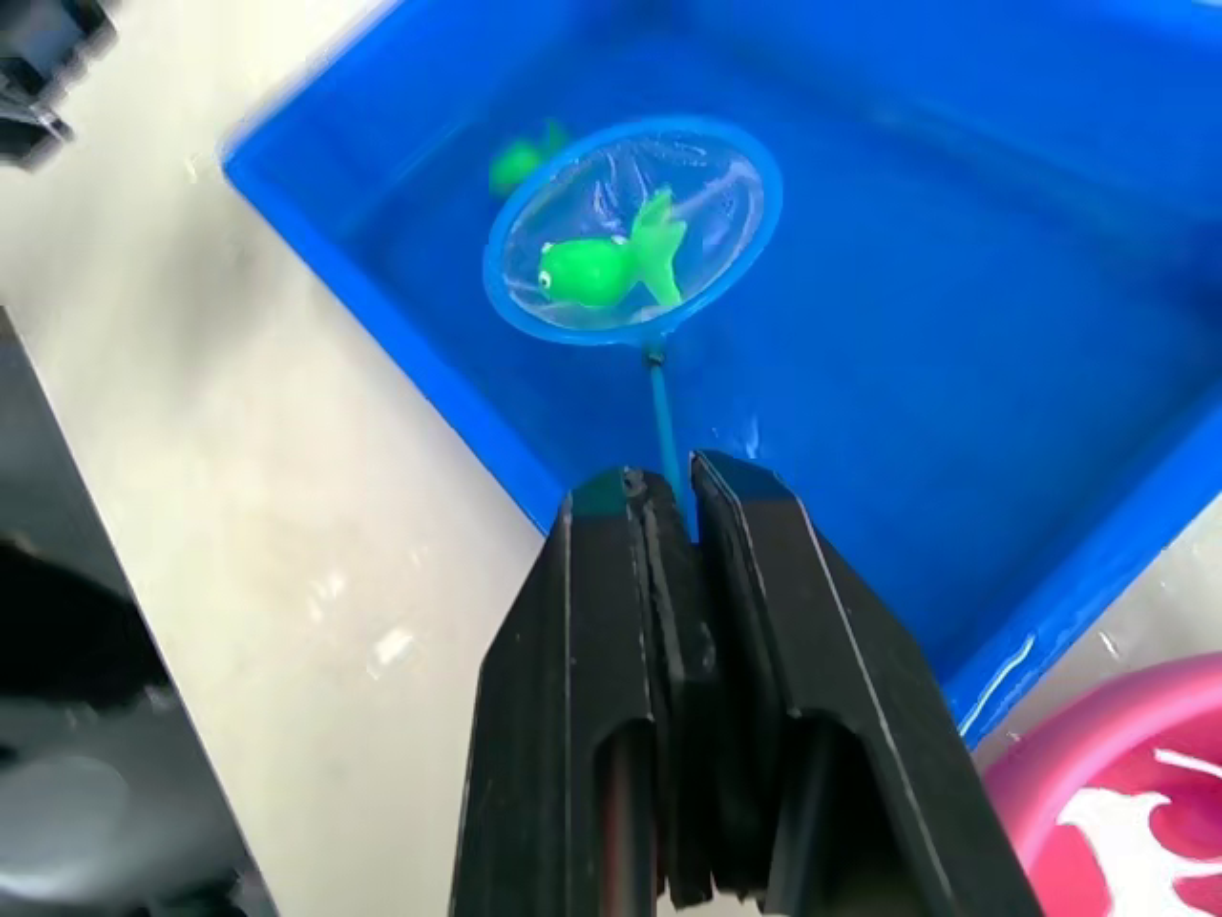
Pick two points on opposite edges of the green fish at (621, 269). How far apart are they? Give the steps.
Physical span ≈ 3.7 cm
Edge pixels: (554, 301), (680, 242)
Span in the image = √((680 - 554)² + (301 - 242)²) = 139 px
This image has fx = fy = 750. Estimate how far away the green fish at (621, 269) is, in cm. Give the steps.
Distance from the camera = focal length · physical span / span in the image = 750 · 3.7 / 139 = 20.0 cm
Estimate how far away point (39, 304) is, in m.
0.440
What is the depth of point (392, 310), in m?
0.225
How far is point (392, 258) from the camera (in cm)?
31.4
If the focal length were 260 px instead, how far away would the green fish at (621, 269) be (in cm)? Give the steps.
Distance from the camera = focal length · physical span / span in the image = 260 · 3.7 / 139 = 6.9 cm
